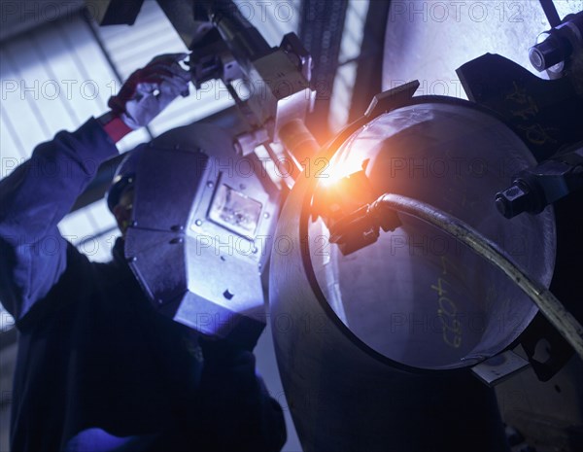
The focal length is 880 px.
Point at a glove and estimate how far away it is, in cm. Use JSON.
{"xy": [151, 89], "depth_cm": 164.8}
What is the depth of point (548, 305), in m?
0.937
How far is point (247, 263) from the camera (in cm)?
154.3
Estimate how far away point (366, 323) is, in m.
1.264
